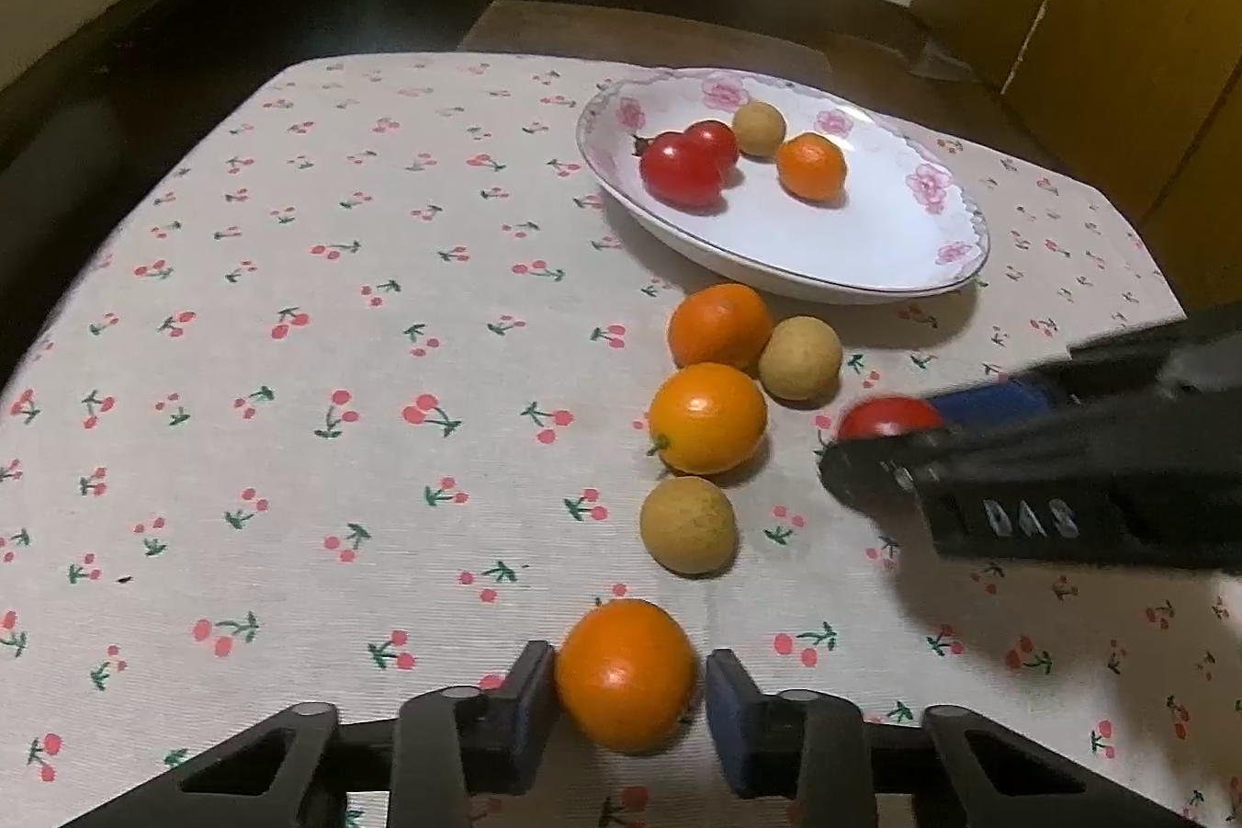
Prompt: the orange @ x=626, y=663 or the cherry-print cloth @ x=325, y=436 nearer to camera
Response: The orange.

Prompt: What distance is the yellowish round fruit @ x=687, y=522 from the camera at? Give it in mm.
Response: Approx. 181 millimetres.

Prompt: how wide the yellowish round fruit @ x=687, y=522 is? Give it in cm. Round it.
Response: Approx. 3 centimetres.

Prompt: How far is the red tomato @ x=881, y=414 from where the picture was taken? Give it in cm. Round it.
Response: Approx. 20 centimetres.

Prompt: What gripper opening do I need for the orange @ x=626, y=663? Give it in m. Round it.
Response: Approx. 0.03 metres.

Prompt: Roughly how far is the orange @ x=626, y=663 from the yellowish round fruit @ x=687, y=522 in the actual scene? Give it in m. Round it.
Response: Approx. 0.05 metres.

